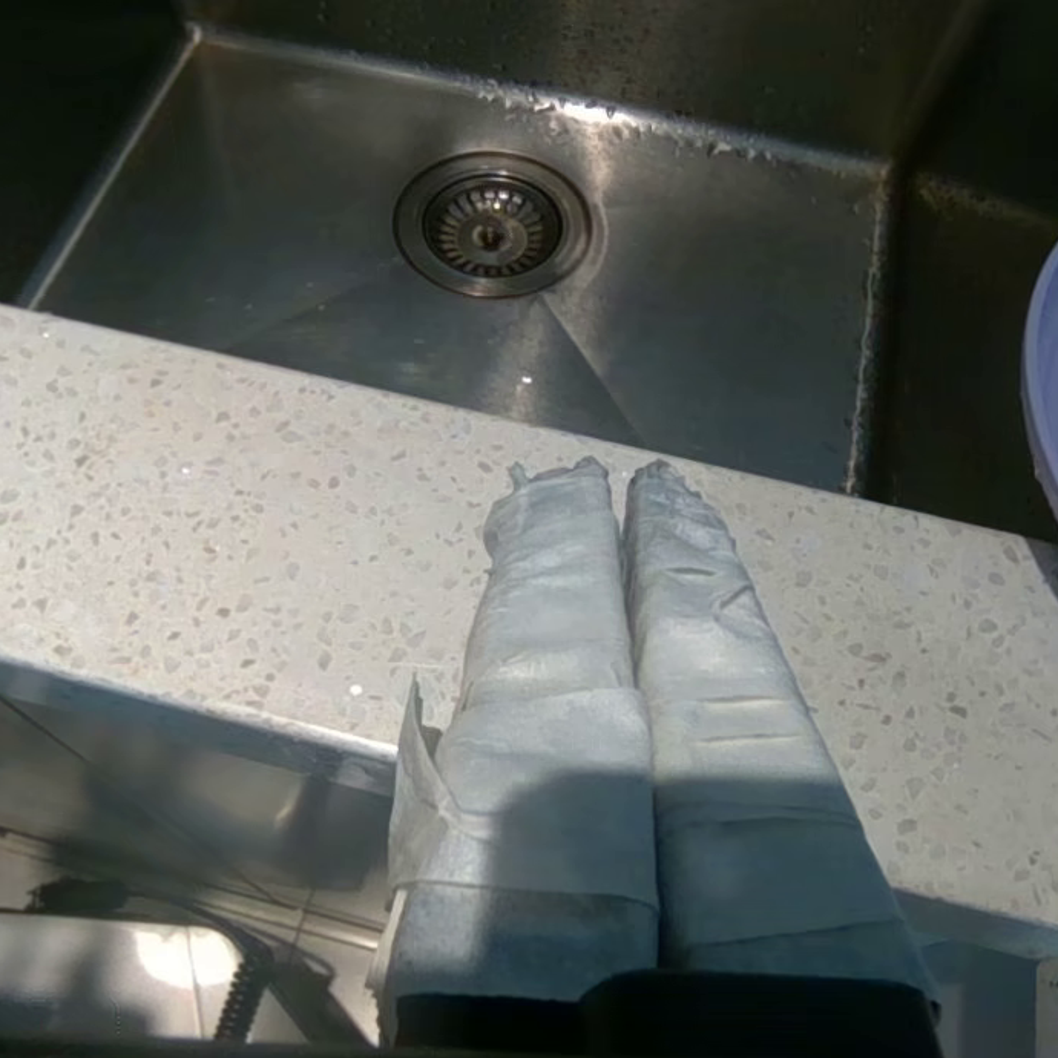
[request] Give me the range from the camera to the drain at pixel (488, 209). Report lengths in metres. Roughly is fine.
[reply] 0.64 metres.
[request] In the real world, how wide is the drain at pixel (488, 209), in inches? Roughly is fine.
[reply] 5 inches.
